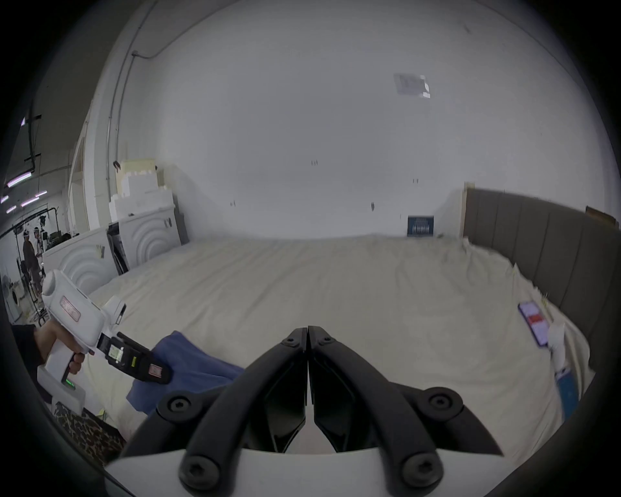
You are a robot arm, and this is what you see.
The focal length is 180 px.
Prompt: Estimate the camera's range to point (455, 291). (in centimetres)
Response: 42.5 cm.

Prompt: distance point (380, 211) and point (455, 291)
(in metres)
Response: 0.714 m.

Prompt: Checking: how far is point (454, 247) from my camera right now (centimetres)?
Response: 71.2 cm.

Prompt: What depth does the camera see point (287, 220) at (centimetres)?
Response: 120.8 cm.

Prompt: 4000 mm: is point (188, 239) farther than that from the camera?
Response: No.

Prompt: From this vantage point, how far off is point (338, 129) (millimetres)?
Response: 942 mm.

